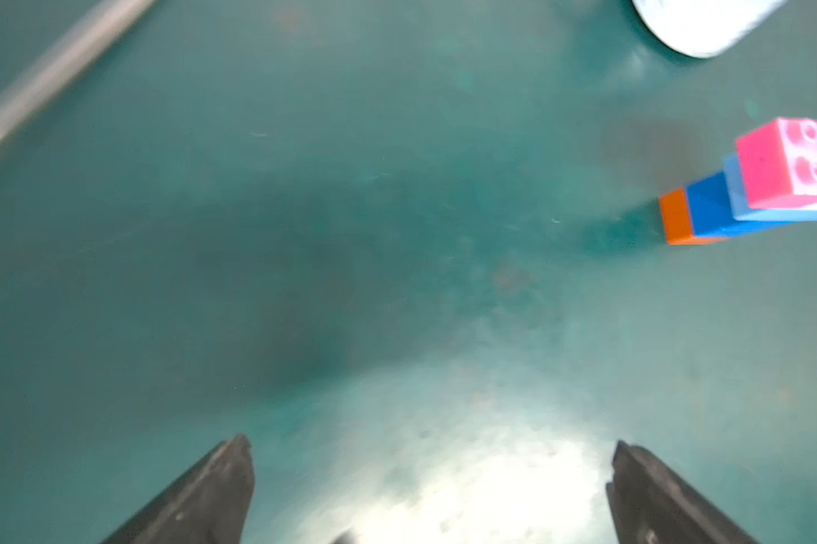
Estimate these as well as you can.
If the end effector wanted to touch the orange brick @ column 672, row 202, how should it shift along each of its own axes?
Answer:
Head 15.5 cm to the right, 0.6 cm up and 17.1 cm forward.
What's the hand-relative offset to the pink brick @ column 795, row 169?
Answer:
15.3 cm to the right, 4.6 cm up and 9.5 cm forward to reach the pink brick @ column 795, row 169.
